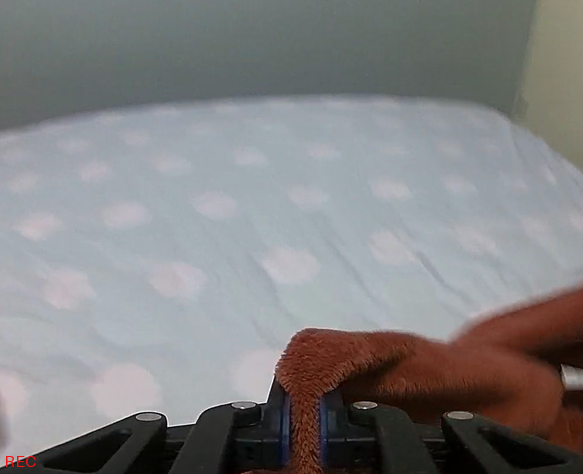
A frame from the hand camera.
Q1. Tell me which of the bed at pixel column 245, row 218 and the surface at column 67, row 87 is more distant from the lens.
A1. the surface at column 67, row 87

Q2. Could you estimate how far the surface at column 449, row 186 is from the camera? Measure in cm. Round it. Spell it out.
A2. seventy-four centimetres

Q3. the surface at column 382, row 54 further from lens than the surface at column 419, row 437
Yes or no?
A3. yes

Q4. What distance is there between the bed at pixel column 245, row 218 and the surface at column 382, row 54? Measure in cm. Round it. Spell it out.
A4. one hundred twenty-six centimetres

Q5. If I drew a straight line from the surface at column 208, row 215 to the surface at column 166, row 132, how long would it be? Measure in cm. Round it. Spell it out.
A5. thirty-seven centimetres

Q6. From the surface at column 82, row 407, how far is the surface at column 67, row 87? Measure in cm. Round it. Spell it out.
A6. one hundred twenty-seven centimetres

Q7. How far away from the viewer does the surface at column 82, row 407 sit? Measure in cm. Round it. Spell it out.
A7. thirty-five centimetres

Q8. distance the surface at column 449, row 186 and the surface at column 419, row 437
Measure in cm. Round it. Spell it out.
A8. seventy-one centimetres

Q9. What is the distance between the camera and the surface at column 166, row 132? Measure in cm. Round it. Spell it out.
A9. ninety centimetres

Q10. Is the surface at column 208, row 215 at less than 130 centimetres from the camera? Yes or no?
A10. yes

